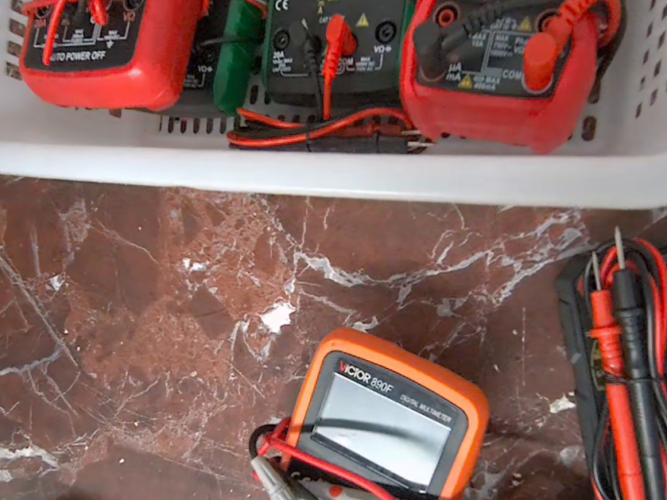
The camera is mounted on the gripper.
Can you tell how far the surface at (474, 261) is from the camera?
approximately 10.5 inches
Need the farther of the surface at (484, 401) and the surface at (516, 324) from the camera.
the surface at (516, 324)
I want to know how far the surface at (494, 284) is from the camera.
approximately 10.3 inches
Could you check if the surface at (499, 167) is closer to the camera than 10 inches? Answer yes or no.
yes
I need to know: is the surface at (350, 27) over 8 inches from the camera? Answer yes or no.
yes
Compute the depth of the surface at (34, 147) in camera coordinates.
approximately 9.6 inches
